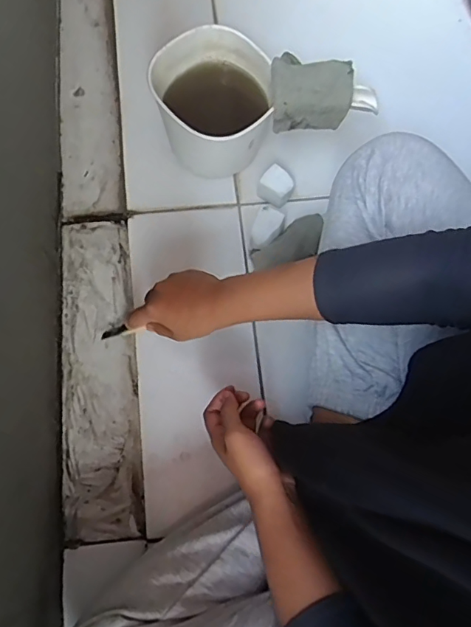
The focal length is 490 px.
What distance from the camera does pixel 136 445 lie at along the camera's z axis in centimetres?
58.4

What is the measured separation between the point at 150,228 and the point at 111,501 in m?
0.34

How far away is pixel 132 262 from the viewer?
24.65 inches

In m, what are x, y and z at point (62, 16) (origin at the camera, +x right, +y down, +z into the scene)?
(-0.263, -0.452, 0.747)

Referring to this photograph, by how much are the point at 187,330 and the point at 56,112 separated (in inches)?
15.85

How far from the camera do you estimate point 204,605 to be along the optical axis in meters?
0.43

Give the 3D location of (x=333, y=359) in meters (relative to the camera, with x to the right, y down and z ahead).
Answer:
(0.096, 0.045, 0.483)

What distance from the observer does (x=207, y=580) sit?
438 millimetres

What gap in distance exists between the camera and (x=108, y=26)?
2.422 ft

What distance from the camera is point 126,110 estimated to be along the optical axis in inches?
27.50

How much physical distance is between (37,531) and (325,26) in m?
0.78

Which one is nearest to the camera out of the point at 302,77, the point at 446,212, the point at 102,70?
the point at 446,212

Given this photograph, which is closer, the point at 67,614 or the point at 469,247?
the point at 469,247

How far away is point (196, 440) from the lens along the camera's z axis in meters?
0.58

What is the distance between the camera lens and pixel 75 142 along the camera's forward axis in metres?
0.69

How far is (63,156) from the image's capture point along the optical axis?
2.241 feet

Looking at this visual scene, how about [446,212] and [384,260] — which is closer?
[384,260]

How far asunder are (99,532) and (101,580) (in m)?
0.05

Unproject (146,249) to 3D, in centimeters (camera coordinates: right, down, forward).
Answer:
(-11.4, -8.2, 62.7)

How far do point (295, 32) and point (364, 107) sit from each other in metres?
0.26

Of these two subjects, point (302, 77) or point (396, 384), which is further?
point (302, 77)

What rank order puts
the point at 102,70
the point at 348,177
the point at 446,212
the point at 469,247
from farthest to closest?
1. the point at 102,70
2. the point at 348,177
3. the point at 446,212
4. the point at 469,247

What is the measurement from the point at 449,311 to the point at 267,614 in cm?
29.0
